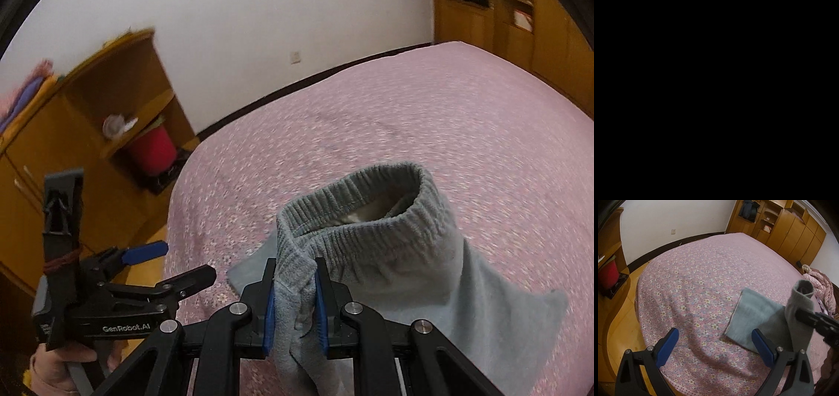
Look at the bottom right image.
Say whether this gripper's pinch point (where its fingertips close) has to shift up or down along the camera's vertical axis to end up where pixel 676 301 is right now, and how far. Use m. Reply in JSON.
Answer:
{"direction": "up", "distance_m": 0.039}

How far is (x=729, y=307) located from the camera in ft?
0.723

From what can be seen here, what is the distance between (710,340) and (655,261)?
0.971 feet

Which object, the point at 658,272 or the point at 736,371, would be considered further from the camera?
the point at 658,272

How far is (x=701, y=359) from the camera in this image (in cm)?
16.6

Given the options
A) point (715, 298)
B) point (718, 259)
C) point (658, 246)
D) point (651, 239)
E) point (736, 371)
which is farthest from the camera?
point (658, 246)

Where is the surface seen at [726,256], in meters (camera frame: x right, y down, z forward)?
(0.048, -0.194, 0.355)

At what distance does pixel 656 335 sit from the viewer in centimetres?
18.5

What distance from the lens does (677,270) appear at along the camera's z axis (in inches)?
9.41

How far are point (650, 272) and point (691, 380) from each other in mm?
305

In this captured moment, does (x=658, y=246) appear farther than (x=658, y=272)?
Yes

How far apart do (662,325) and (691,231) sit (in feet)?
6.114

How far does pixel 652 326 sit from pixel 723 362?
187 mm

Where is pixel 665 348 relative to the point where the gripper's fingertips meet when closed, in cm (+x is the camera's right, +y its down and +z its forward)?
(-5.0, 1.1, -5.4)

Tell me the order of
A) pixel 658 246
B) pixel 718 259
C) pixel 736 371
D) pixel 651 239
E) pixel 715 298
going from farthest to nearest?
pixel 658 246
pixel 651 239
pixel 718 259
pixel 715 298
pixel 736 371

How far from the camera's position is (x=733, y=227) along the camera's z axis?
2392 millimetres

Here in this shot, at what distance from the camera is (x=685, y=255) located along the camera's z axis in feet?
0.960

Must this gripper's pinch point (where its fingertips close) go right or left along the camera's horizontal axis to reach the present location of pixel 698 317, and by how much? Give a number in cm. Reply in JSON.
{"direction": "left", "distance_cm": 3.5}

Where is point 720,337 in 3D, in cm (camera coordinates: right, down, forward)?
(1.0, 7.2, 18.3)

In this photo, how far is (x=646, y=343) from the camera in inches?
6.72

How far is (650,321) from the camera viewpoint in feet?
0.627

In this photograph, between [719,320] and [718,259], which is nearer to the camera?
[719,320]

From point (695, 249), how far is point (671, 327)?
1.045ft

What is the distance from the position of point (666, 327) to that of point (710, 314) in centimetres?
10.5

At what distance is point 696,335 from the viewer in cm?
17.5

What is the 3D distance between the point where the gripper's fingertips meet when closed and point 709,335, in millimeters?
59

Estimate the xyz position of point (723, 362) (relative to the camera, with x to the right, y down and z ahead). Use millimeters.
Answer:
(17, 122, 161)
